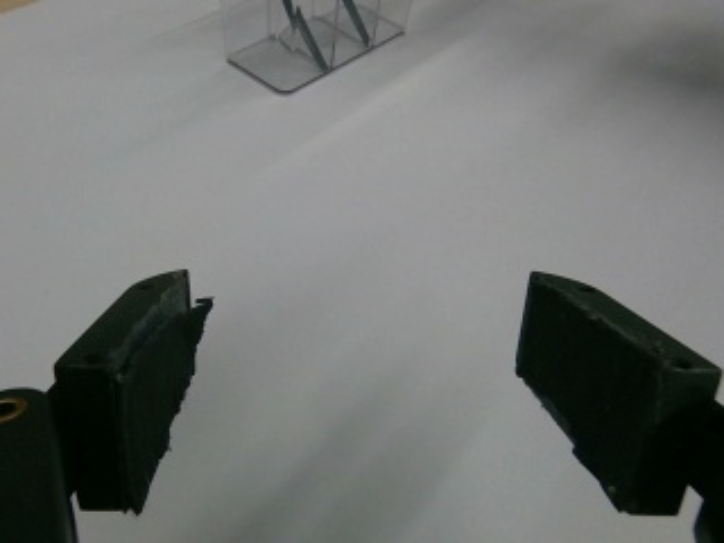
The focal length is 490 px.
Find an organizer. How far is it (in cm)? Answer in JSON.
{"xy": [292, 39], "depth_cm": 29.8}
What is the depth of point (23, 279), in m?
0.215
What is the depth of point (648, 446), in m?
0.070
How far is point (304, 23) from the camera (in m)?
0.285
